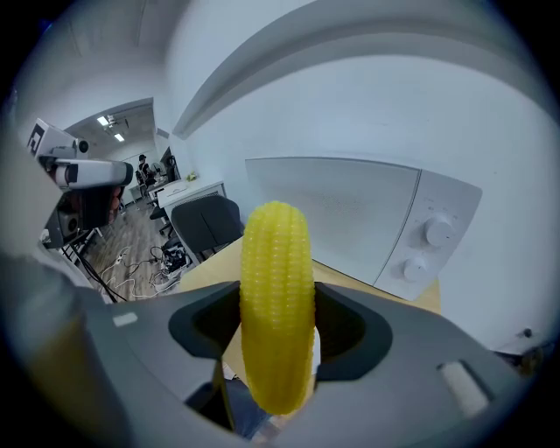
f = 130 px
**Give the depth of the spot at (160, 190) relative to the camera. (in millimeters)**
1296 mm

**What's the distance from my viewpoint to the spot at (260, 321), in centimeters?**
6.6 cm

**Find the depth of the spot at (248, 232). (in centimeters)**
8.6 cm

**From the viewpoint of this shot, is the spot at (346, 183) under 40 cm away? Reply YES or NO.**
YES

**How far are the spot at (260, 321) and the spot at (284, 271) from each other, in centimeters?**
3.4 cm

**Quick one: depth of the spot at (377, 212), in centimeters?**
17.2 cm

